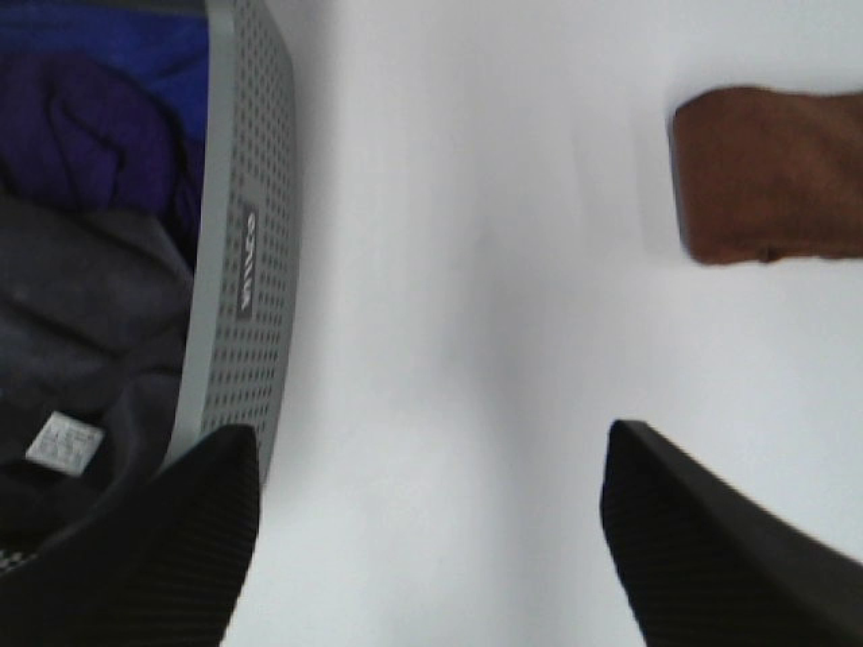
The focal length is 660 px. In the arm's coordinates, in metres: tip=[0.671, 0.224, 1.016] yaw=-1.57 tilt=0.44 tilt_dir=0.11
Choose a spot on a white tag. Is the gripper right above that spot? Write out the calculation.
White tag: pixel (64, 448)
Where the gripper would land: (442, 380)
Error right in the picture ~ -0.215 m
Error up in the picture ~ -0.039 m
Picture right, in the arm's axes = (cos(yaw), sin(yaw)) = (cos(-1.57), sin(-1.57)) = (0.001, -1.000)
Picture up, in the arm's axes = (-sin(yaw), cos(yaw)) = (1.000, 0.001)
Move = error right * picture right + error up * picture up = -0.215 * (0.001, -1.000) + (-0.039) * (1.000, 0.001) = (-0.039, 0.215) m
Goal = tip + move = (0.671, 0.224) + (-0.039, 0.215) = (0.632, 0.439) m
Distance to move = sqrt((-0.039)**2 + 0.215**2) = 0.219 m
Lined up (within 0.02 m)? 0.219 >= 0.02, so no
